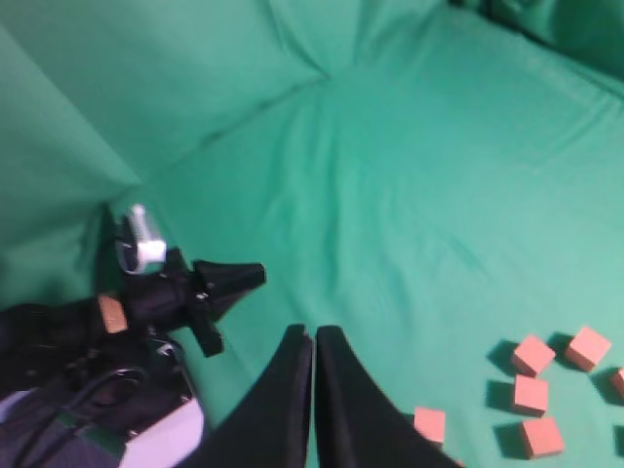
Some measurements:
Find the depth of the point at (x=598, y=198). Give it in centimeters. Answer: Roughly 64.4 cm from the viewpoint.
Find the depth of the point at (x=277, y=339). Give it in centimeters. Answer: Roughly 62.0 cm from the viewpoint.
Find the depth of the point at (x=457, y=309). Give it in centimeters. Answer: Roughly 59.4 cm from the viewpoint.
